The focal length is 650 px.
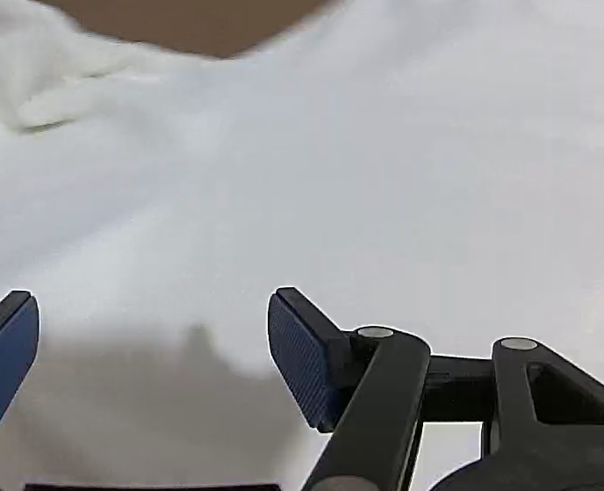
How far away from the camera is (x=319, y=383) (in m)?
0.108

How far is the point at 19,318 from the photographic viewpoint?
11.3cm

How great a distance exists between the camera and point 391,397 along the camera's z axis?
83mm

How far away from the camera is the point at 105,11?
0.441m

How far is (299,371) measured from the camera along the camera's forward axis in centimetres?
11.7

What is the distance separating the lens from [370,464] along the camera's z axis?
69 mm

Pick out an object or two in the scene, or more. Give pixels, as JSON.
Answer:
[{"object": "white fleecy garment", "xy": [379, 110]}]

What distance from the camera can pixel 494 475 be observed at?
2.61 inches

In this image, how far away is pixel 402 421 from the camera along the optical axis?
3.05 inches
